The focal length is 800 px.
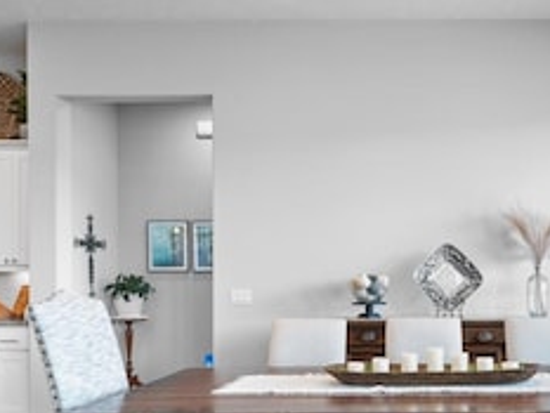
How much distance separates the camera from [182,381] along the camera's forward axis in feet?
11.0

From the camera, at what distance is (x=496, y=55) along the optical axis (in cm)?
556

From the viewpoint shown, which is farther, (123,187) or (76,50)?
(123,187)

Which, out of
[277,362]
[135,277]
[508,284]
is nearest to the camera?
[277,362]

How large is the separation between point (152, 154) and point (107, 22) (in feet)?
4.80

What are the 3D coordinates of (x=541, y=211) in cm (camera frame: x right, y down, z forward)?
(188, 3, 541)

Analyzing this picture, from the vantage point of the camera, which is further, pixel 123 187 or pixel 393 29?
pixel 123 187

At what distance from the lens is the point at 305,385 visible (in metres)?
2.99

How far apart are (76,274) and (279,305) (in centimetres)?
173

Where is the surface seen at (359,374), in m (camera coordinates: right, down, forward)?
(0.31, 0.62, 2.90)

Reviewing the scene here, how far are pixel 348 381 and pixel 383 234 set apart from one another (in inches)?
109

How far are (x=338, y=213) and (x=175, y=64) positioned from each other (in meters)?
1.56

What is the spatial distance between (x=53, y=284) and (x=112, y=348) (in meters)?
2.93

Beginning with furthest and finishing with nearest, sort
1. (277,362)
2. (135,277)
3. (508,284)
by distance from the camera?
(135,277) → (508,284) → (277,362)

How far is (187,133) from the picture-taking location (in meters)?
7.23

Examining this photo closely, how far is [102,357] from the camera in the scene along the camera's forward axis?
125 inches

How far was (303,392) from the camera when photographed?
9.12 feet

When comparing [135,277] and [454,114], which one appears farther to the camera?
[135,277]

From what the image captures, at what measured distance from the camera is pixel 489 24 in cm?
558

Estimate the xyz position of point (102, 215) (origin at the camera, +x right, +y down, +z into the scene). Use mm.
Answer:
(-1372, 98, 6943)

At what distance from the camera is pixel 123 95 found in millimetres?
6046

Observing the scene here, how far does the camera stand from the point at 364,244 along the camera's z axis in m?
5.61

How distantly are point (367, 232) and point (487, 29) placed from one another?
167 cm
